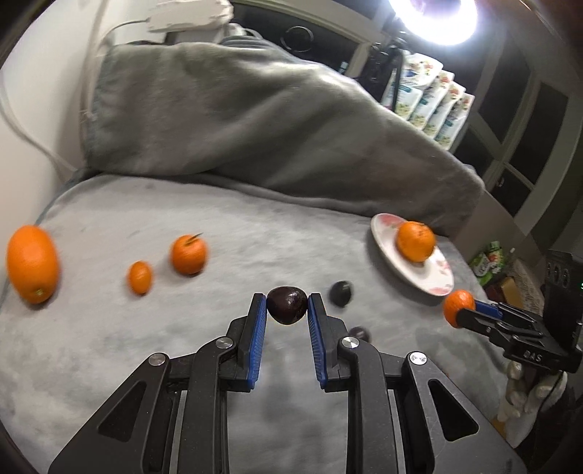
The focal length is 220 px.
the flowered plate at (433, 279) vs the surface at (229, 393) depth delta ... 185 millimeters
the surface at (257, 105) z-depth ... 239 millimeters
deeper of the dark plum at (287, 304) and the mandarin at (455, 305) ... the mandarin
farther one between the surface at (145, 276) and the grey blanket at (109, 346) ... the surface at (145, 276)
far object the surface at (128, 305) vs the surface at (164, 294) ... the surface at (164, 294)
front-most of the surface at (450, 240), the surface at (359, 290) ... the surface at (359, 290)
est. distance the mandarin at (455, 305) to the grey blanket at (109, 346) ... 307 millimeters
